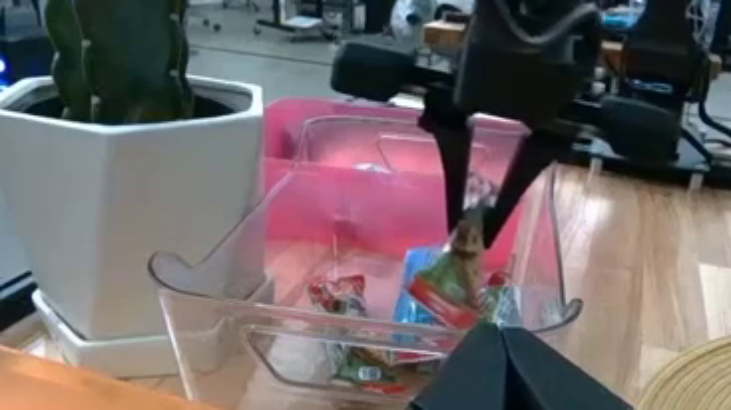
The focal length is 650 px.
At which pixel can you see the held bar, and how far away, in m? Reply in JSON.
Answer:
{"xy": [461, 275], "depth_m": 0.348}

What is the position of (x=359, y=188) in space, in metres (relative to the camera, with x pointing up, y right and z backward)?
(0.012, -0.003, -0.490)

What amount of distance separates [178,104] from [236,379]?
0.15 meters

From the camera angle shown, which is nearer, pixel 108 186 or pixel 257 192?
pixel 108 186

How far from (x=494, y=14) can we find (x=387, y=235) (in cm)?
24.1

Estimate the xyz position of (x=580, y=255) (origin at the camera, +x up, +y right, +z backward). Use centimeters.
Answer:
(-4.2, 17.9, -51.8)

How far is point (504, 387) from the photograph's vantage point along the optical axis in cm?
8.0

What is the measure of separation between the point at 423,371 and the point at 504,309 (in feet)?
0.20

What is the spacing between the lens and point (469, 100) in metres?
0.30

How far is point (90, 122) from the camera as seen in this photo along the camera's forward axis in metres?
0.34

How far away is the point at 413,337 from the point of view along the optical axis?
285 mm

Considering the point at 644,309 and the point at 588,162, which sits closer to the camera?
the point at 644,309

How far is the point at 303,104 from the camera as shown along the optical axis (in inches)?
26.35

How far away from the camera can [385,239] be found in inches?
19.65

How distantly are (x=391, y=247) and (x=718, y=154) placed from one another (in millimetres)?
454

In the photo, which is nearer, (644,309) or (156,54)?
(156,54)

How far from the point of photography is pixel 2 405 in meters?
0.29

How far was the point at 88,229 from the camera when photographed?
0.33m
